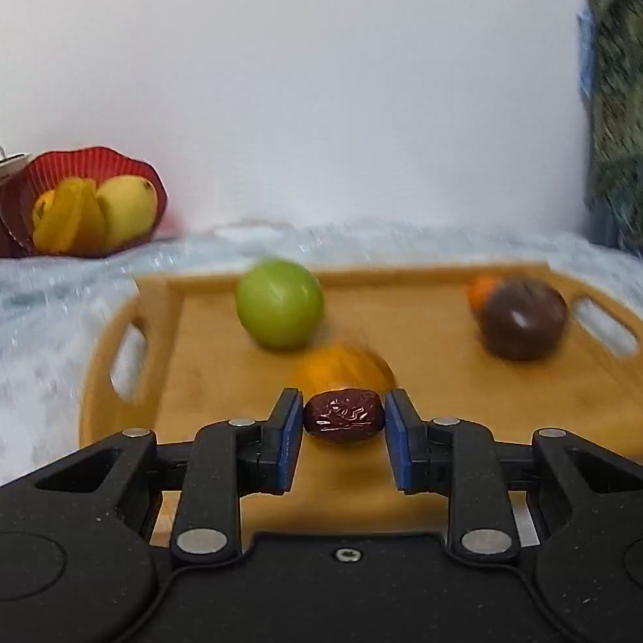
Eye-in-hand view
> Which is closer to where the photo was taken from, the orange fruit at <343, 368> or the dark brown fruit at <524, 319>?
orange fruit
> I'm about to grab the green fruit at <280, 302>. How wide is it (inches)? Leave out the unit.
2.4
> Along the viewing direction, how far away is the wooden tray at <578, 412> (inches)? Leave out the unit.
10.8
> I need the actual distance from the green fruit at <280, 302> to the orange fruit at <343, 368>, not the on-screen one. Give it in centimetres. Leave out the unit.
8.8
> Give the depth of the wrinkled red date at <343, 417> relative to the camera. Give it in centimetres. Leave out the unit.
13.9
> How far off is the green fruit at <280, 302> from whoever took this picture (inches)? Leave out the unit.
12.1
